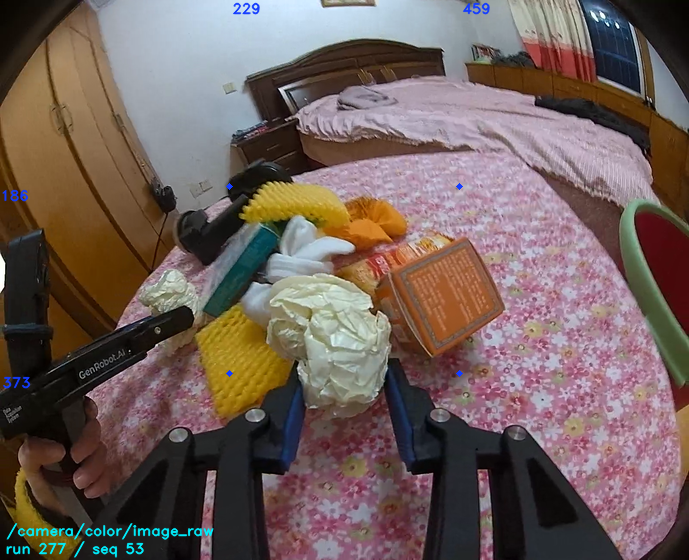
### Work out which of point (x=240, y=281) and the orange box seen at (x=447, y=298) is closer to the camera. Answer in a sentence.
Of point (x=240, y=281) and the orange box seen at (x=447, y=298), the shallower in depth is the orange box seen at (x=447, y=298).

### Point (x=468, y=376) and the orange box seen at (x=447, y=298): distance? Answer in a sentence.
The actual distance between point (x=468, y=376) and the orange box seen at (x=447, y=298) is close to 5.1 cm.

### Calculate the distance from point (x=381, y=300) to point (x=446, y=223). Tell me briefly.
The estimated distance from point (x=446, y=223) to point (x=381, y=300) is 13.6 cm.

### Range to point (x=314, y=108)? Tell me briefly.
Looking through the camera, point (x=314, y=108) is about 148.5 cm away.

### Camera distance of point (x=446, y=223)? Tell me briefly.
Point (x=446, y=223) lies at roughly 22.3 cm from the camera.

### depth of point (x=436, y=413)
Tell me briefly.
Point (x=436, y=413) has a depth from the camera of 7.7 cm.

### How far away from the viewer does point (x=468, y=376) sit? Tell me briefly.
The z-distance from the camera to point (x=468, y=376) is 13.1 cm.

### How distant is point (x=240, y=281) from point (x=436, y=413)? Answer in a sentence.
The vector from point (x=436, y=413) to point (x=240, y=281) has a length of 17.0 cm.

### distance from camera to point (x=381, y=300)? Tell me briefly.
Point (x=381, y=300) has a depth from the camera of 13.3 cm.

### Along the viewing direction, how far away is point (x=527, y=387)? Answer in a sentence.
The estimated depth of point (x=527, y=387) from the camera is 11.4 cm.

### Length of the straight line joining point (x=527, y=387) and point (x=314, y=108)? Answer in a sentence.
Measured point to point, point (x=527, y=387) and point (x=314, y=108) are 196.8 cm apart.

